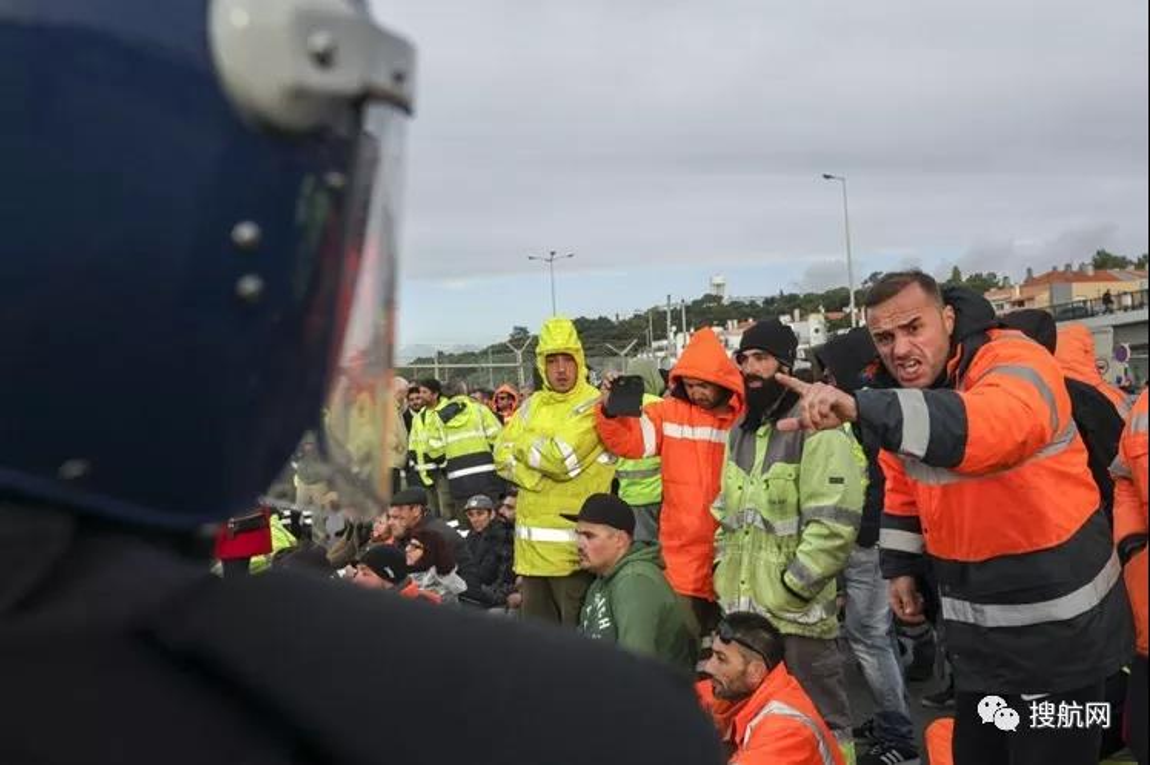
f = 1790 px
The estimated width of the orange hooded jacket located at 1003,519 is 0.6 m.
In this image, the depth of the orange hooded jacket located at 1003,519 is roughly 4.4 m.
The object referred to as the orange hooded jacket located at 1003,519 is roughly 0.9 m long.
